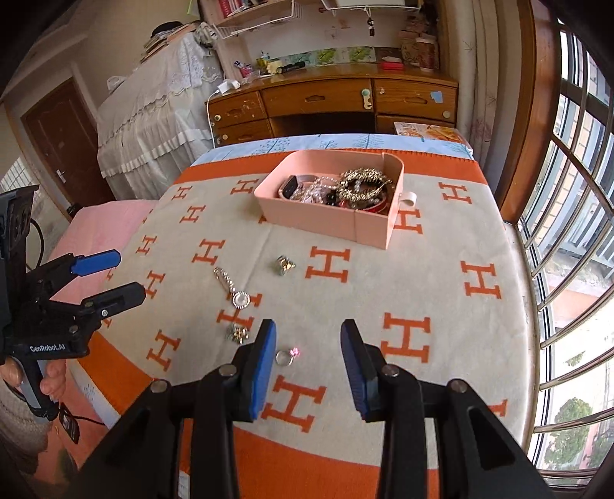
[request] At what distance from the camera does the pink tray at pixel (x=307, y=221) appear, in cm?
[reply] 27.6
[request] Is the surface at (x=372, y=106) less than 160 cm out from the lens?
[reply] yep
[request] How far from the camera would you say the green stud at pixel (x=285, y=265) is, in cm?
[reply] 25.7
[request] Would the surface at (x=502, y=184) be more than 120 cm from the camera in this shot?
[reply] nope
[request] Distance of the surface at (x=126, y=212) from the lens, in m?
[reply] 0.771
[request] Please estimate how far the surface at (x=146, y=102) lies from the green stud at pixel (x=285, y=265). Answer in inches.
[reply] 62.7
